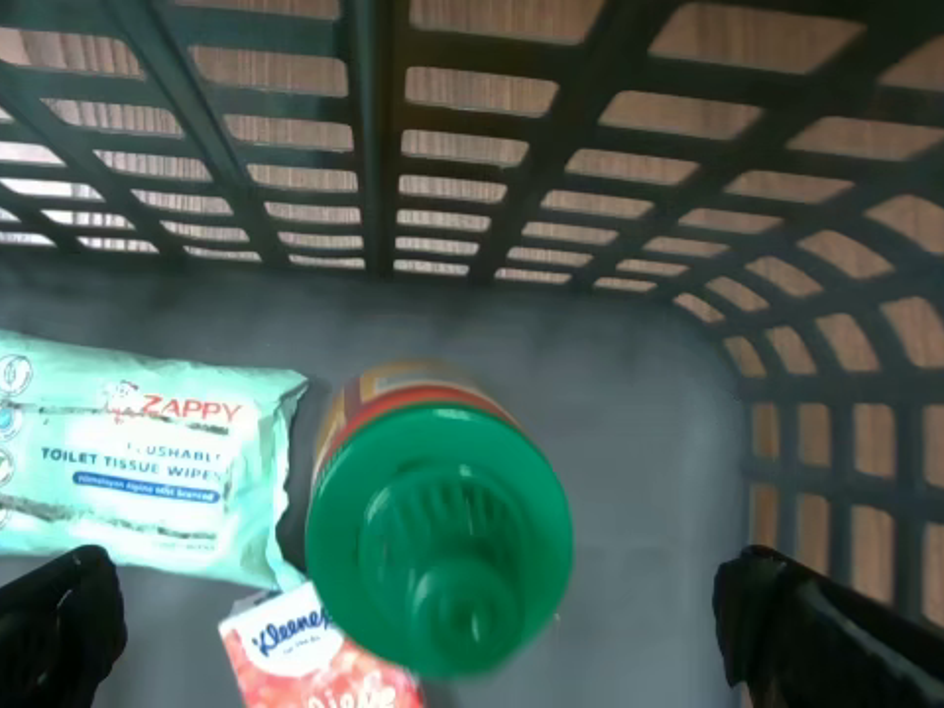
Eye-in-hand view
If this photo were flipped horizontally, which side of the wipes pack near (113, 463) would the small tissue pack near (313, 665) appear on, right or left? left
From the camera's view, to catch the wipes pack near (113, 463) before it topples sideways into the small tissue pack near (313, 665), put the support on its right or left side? right
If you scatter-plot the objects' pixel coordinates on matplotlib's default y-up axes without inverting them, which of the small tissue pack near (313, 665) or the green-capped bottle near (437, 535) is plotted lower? the green-capped bottle
